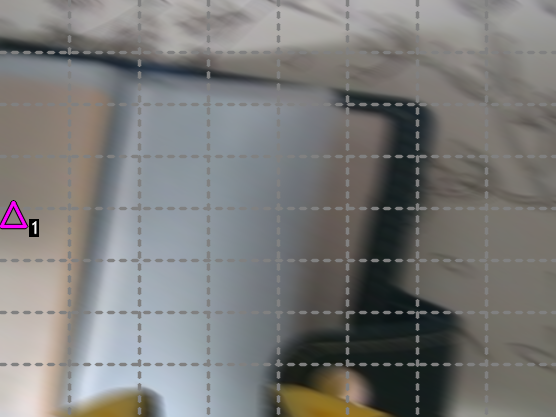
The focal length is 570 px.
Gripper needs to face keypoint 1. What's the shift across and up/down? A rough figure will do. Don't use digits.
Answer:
left five centimetres, then up one centimetre
